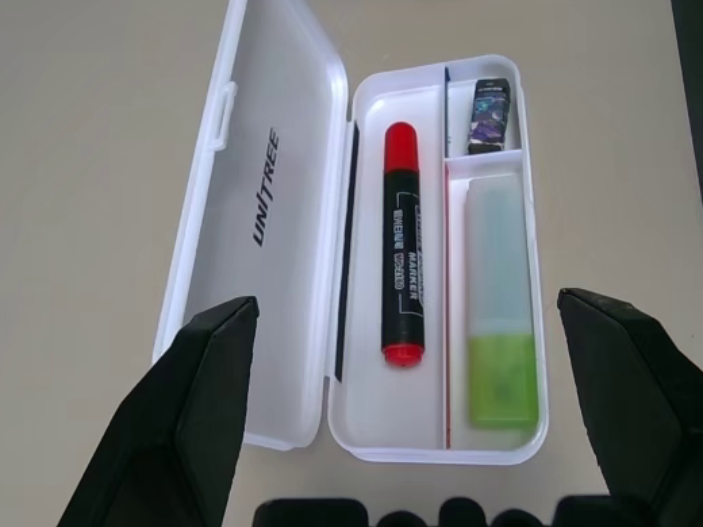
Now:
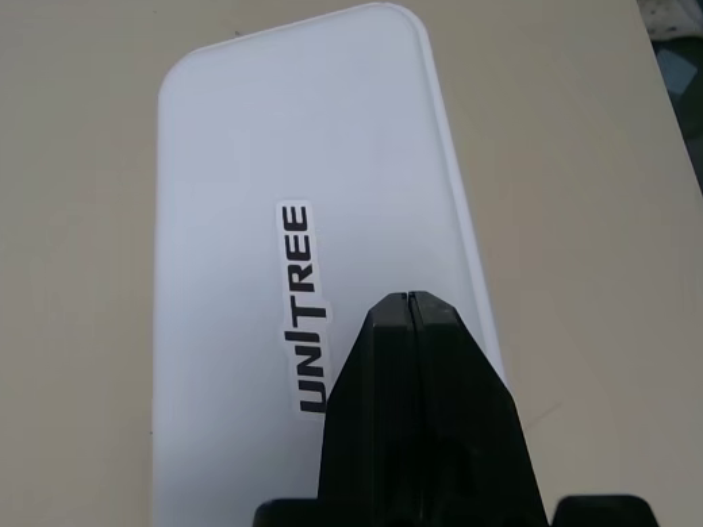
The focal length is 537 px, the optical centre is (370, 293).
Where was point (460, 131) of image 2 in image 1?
[539, 124]
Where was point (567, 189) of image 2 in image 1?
[605, 164]
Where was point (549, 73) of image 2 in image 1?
[606, 90]
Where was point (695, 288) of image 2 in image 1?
[681, 229]
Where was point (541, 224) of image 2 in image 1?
[584, 185]
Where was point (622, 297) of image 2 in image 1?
[631, 231]
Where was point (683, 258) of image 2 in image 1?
[676, 211]
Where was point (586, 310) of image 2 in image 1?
[605, 237]
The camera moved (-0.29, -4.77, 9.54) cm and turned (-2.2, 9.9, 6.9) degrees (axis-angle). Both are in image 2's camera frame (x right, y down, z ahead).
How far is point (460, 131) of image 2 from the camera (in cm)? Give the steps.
In image 1: (539, 124)
Lens distortion: small
Without the rotation = (539, 124) rotated by (2.2, -9.9, -6.9) degrees = (421, 94)
Parallax in x = 421 - 460 = -39 px
Pixels from centre = 421 - 370 = 51 px
Depth = (focal length · move right - pixels from centre · move ahead) / parallax = (537 · (-0.29) - 51 · 9.54) / (-39) = (-155.73 - 486.54) / (-39) = -642.27 / (-39) = 16.5 cm
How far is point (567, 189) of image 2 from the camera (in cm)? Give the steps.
In image 1: (605, 164)
Lens distortion: small
Without the rotation = (605, 164) rotated by (2.2, -9.9, -6.9) degrees = (486, 129)
Parallax in x = 486 - 567 = -81 px
Pixels from centre = 486 - 370 = 116 px
Depth = (focal length · move right - pixels from centre · move ahead) / parallax = (537 · (-0.29) - 116 · 9.54) / (-81) = (-155.73 - 1106.64) / (-81) = -1262.37 / (-81) = 15.6 cm
